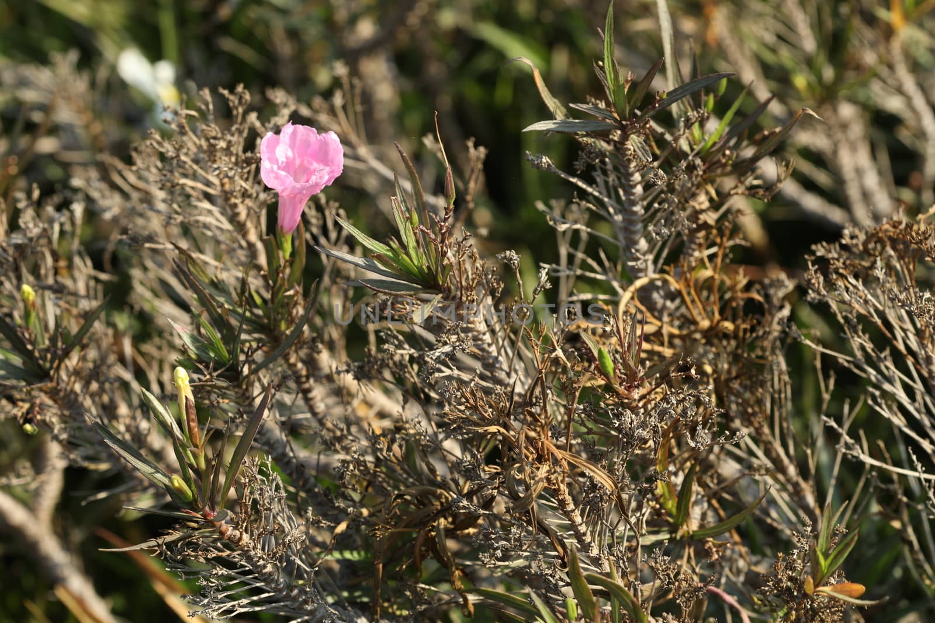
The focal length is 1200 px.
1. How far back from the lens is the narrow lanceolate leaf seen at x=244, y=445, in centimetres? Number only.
41.4
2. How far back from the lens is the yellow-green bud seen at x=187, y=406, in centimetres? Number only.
41.8
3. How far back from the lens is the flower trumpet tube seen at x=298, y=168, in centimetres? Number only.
46.2
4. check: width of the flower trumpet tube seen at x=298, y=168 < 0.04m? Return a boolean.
true
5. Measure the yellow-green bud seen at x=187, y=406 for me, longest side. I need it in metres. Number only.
0.029
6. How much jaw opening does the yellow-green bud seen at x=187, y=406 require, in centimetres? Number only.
0.5
